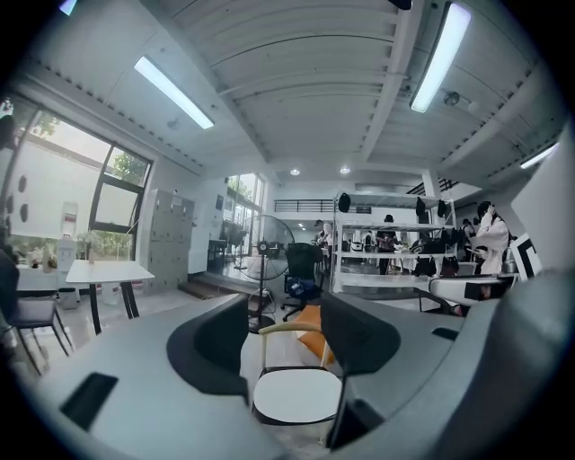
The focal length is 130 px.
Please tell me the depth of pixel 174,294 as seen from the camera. 201.9 cm
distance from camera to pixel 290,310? 210.2 cm
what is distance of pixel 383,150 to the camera 218.1 cm
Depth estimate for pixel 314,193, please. 748.0 cm
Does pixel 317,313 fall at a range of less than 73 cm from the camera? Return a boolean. False
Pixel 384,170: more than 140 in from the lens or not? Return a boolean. False
